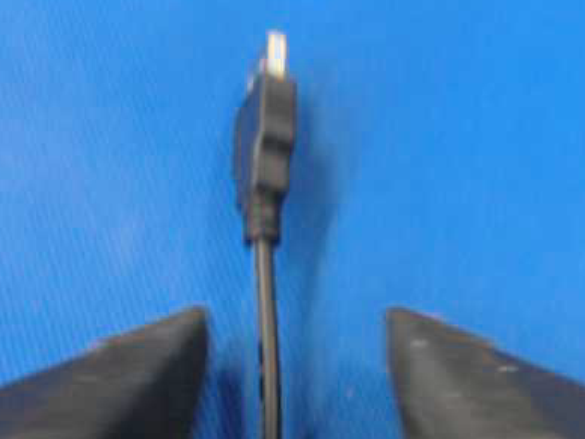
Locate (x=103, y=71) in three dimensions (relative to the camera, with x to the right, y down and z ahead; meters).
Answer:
(-0.039, -0.030, 0.204)

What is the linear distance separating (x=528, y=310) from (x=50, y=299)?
86 mm

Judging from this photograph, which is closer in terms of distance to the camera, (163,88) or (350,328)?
(350,328)

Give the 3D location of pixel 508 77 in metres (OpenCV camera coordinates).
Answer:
(0.045, -0.030, 0.207)

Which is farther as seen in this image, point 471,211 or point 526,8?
point 526,8

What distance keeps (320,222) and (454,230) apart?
1.00 inches

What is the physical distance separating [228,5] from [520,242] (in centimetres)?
8.2

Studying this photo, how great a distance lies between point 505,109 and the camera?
203mm

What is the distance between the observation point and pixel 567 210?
18.9 cm

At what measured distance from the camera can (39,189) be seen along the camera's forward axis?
0.613 ft

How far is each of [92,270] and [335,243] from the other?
4.5 cm

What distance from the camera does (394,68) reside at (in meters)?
0.207

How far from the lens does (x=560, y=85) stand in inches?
8.15

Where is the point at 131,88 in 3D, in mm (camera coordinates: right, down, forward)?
(-33, -26, 202)

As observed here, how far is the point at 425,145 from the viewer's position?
0.644ft

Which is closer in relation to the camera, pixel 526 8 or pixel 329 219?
pixel 329 219

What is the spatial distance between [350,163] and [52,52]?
0.219 feet

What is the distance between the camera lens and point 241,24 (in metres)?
0.212

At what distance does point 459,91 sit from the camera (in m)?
0.205

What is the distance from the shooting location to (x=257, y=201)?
17.5cm
